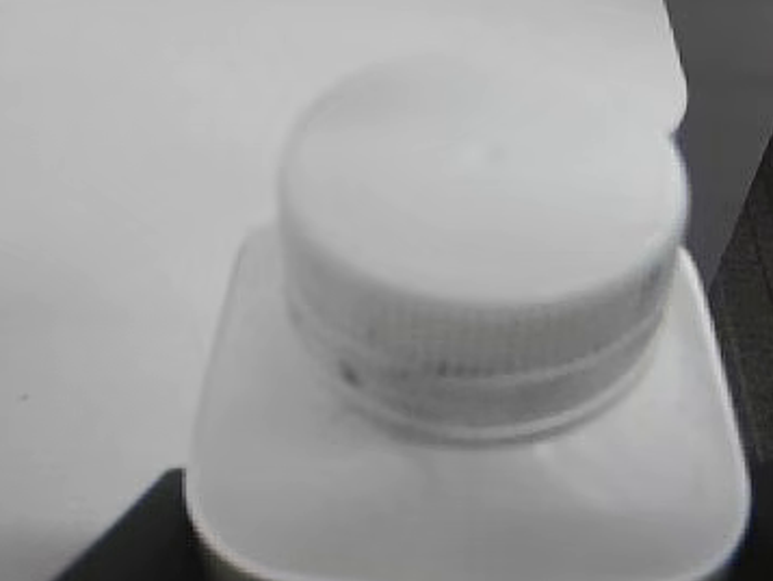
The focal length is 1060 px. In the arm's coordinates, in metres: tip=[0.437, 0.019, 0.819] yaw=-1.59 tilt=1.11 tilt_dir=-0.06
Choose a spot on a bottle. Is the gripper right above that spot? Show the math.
Bottle: pixel (468, 551)
Going straight down, the gripper lands at: (470, 550)
Error right in the image ≈ -0.002 m
Error up in the image ≈ -0.010 m
Image right, in the arm's axes = (cos(yaw), sin(yaw)) = (cos(-1.59), sin(-1.59)) = (-0.019, -1.000)
Image up, in the arm's axes = (-sin(yaw), cos(yaw)) = (1.000, -0.019)
Move = error right · image right + error up · image up = -0.002 · (-0.019, -1.000) + (-0.010) · (1.000, -0.019) = (-0.010, 0.002) m
New position = tip + move = (0.437, 0.019) + (-0.010, 0.002) = (0.427, 0.021) m
Distance to move = √((-0.010)² + 0.002²) = 0.010 m
Lined up (within 0.02 m)? 0.010 < 0.02, so yes
